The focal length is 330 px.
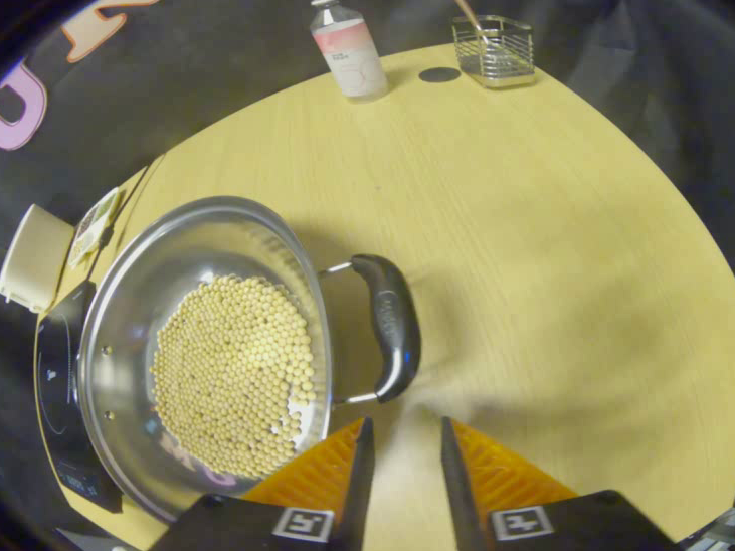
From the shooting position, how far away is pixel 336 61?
29.9 cm

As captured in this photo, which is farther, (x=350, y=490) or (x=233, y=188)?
(x=233, y=188)

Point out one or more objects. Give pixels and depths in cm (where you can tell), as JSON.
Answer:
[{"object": "cooktop", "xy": [59, 380]}, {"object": "steel pot", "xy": [205, 350], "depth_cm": 25.7}]

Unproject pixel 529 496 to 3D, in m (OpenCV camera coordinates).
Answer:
(0.047, 0.076, 0.067)

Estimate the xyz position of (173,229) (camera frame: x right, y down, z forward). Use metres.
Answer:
(-0.168, -0.047, 0.240)

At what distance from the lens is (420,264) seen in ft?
0.773

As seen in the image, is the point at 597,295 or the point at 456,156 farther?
the point at 456,156

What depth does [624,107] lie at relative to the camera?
409 mm

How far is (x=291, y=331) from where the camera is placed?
0.772ft

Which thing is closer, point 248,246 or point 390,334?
point 390,334

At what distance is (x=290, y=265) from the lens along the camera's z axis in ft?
0.709

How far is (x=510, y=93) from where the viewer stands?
11.75 inches

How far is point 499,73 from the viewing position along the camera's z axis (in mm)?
276

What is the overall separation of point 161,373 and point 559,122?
19.65 inches

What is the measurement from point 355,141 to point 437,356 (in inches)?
10.38

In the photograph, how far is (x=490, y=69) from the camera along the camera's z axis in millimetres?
274

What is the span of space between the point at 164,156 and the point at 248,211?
0.481 metres

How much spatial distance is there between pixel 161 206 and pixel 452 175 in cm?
41.0
